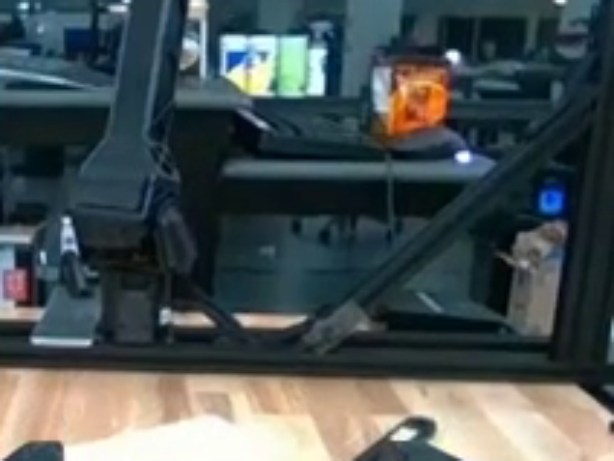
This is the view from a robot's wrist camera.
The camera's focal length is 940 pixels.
Can you tell how far the surface at [296, 184] is from the camera?
A) 219.2 cm B) 122.9 cm
B
Identify whichever of the surface at [128, 149] and the surface at [259, 158] lies farther from the camera.
A) the surface at [128, 149] B) the surface at [259, 158]
B
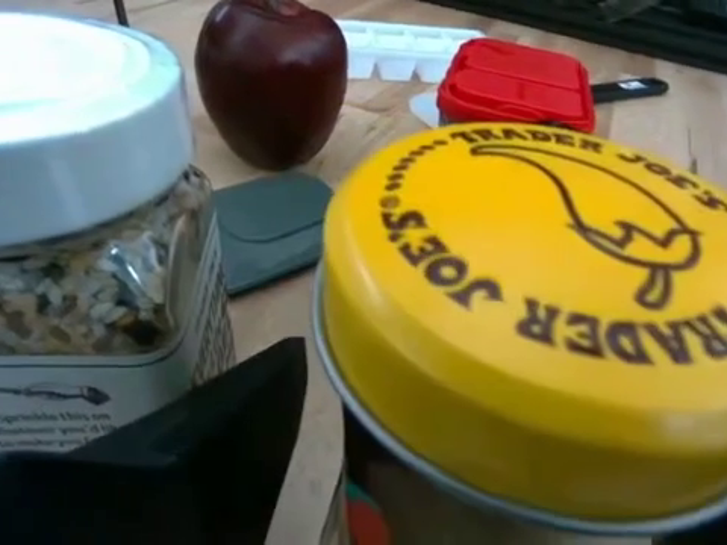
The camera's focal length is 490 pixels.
Can you tell how far the surface at [276, 291] is from the camera?
A) 38.1 cm B) 19.6 cm
B
Identify whichever of the surface at [449, 305] and the surface at [164, 351] lies farther from the camera.
A) the surface at [449, 305] B) the surface at [164, 351]
B
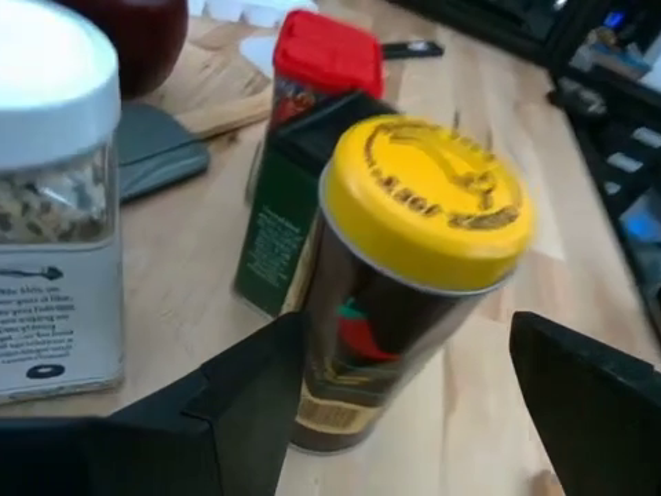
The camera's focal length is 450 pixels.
Can you tell how far the surface at [32, 273] is from the camera?
A) 21.8 cm B) 10.4 cm
B
Identify whichever of the surface at [196, 119] and the surface at [426, 376] lies farther from the camera.
A) the surface at [426, 376] B) the surface at [196, 119]
B
